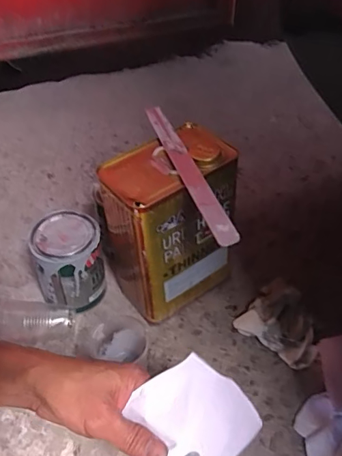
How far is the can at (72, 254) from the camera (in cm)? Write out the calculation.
Edges: (66, 209), (67, 308)
Real span ≈ 15.5 cm
Apparent span = √((67 - 66)² + (308 - 209)²) = 99 px
Focal length ≈ 450 px
Distance = focal length · real span / apparent span = 450 · 15.5 / 99 = 70.5 cm
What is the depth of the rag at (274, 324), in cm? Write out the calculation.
Edges: (246, 307), (316, 355)
Real span ≈ 12.5 cm
Apparent span = √((316 - 246)² + (355 - 307)²) = 85 px
Distance = focal length · real span / apparent span = 450 · 12.5 / 85 = 66.2 cm
